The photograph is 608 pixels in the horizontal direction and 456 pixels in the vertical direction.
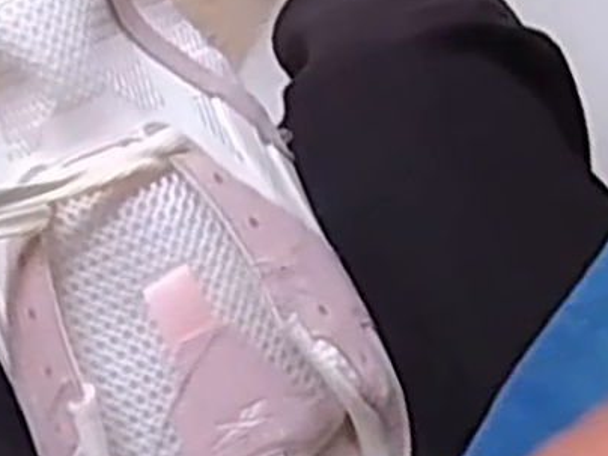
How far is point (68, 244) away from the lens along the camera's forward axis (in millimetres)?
347

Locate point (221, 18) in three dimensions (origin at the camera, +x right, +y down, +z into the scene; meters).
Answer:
(-0.060, -0.153, 0.849)

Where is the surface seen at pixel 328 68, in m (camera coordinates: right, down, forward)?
(0.009, -0.058, 0.421)

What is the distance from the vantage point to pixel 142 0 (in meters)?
0.388

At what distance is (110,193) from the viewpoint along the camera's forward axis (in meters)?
0.347

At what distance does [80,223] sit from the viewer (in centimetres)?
34.7

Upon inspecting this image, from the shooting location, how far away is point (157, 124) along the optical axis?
0.358 m

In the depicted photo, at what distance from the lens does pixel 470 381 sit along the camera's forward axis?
377 mm

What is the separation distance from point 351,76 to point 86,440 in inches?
5.90

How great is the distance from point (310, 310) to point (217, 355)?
0.101 ft

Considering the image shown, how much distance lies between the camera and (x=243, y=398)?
0.355 m

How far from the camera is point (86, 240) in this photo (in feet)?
1.145

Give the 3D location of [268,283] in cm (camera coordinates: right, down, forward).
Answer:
(-1.1, 1.6, 34.8)

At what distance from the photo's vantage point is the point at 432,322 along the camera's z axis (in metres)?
0.383
